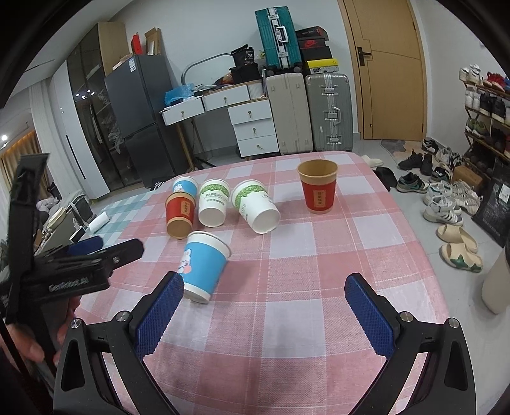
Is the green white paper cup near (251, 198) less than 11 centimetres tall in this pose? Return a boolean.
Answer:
True
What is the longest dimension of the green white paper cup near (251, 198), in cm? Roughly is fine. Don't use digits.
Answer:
Ten centimetres
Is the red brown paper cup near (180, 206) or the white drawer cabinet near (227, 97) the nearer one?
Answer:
The red brown paper cup
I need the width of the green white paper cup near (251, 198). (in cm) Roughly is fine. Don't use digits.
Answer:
Six centimetres
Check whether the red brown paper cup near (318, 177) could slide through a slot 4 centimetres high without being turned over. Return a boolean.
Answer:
False
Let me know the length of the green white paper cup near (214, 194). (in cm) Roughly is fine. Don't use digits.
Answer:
Ten centimetres
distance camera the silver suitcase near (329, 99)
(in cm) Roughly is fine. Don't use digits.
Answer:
One hundred twenty-nine centimetres
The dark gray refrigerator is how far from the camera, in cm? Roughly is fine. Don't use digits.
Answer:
One hundred twenty-four centimetres
